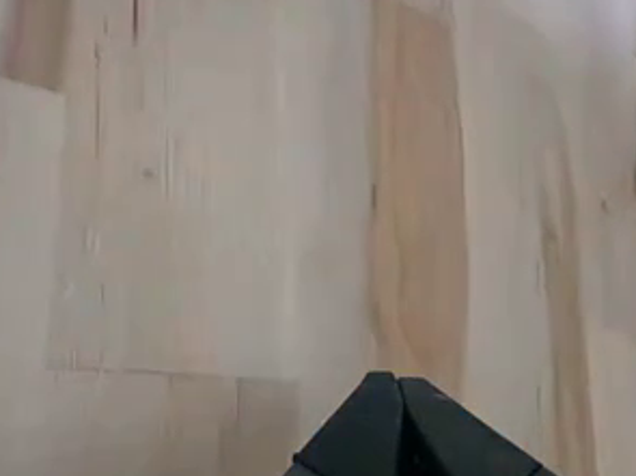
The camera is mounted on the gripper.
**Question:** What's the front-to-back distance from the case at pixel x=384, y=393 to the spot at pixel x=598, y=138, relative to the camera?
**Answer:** The spot at pixel x=598, y=138 is more remote from the camera than the case at pixel x=384, y=393 by 4.2 inches.

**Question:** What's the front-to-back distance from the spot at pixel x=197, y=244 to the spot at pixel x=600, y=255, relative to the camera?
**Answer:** The spot at pixel x=600, y=255 is more remote from the camera than the spot at pixel x=197, y=244 by 2.9 inches.

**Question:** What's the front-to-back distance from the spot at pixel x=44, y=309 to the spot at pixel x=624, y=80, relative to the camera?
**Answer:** The spot at pixel x=624, y=80 is more remote from the camera than the spot at pixel x=44, y=309 by 4.7 inches.

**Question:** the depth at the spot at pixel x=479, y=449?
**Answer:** From the lens, the spot at pixel x=479, y=449 is about 3.0 inches away.

